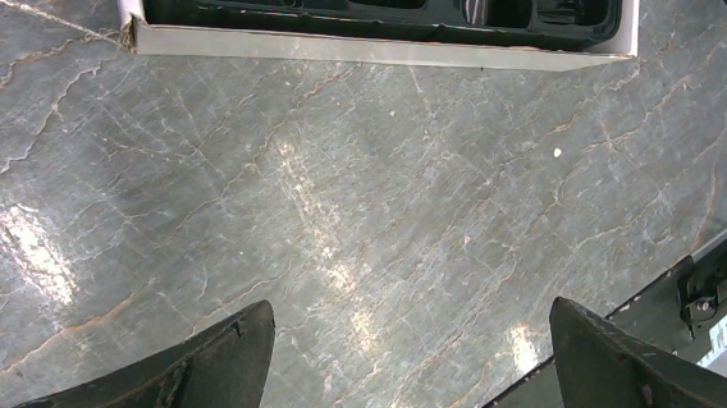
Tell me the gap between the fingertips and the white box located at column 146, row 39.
Looks like 6.2 in.
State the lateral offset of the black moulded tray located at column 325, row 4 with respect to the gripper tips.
My estimate is 1.4 in left.
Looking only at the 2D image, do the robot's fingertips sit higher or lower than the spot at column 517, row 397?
In the 2D image, the robot's fingertips appear higher than the spot at column 517, row 397.
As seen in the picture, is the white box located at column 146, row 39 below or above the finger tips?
In the picture, the white box located at column 146, row 39 is above the finger tips.
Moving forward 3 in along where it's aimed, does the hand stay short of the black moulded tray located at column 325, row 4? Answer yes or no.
yes
